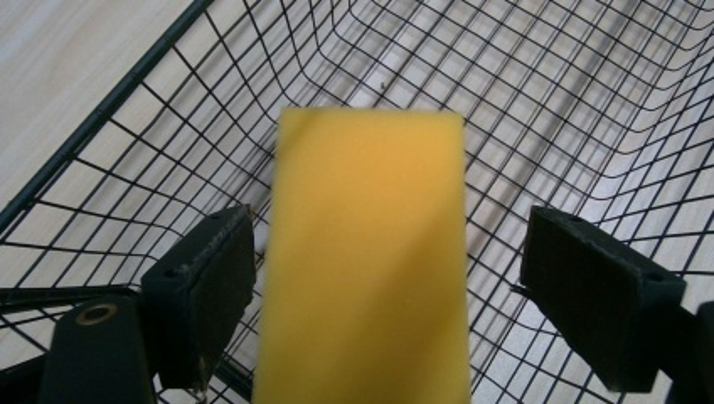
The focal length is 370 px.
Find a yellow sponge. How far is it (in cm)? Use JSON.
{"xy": [366, 330], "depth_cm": 11.8}
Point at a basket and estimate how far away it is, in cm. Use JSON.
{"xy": [573, 78], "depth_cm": 17.5}
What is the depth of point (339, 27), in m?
0.179
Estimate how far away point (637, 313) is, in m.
0.063
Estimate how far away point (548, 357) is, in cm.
15.2
